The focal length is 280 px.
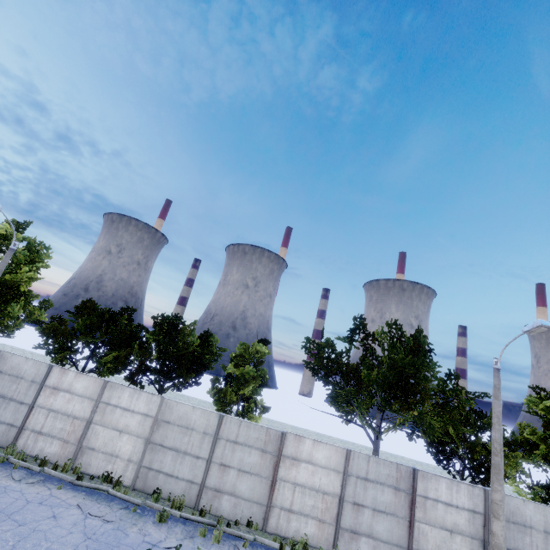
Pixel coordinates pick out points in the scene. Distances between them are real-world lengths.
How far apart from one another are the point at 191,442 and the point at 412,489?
9.66m

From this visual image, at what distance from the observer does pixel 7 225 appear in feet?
56.5

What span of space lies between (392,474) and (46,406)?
52.0ft

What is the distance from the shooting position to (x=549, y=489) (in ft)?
43.2

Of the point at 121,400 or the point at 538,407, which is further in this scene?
the point at 538,407

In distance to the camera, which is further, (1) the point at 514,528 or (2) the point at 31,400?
(2) the point at 31,400

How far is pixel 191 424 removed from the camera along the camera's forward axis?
40.5ft

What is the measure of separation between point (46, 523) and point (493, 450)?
631 inches

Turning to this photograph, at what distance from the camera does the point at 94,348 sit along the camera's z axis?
18.0 metres

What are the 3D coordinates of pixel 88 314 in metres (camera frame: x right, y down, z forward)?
(-11.98, 2.57, 17.70)

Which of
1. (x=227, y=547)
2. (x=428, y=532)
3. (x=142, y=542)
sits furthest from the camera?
(x=428, y=532)

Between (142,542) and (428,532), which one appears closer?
(142,542)

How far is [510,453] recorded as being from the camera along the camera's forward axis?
14852mm

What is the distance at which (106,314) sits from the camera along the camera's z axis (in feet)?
56.0

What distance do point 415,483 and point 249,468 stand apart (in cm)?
706

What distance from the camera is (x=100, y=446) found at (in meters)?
12.2

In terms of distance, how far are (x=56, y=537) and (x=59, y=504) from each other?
176cm

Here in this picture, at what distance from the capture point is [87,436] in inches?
487

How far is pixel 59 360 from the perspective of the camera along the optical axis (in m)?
16.3

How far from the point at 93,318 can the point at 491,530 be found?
21295 millimetres

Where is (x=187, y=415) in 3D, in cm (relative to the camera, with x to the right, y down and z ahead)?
(-395, 637, 1247)

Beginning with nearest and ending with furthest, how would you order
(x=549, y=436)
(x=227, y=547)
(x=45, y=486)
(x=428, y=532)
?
(x=227, y=547) → (x=45, y=486) → (x=428, y=532) → (x=549, y=436)

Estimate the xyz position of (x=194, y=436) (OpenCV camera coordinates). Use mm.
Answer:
(-3572, 7164, 12227)
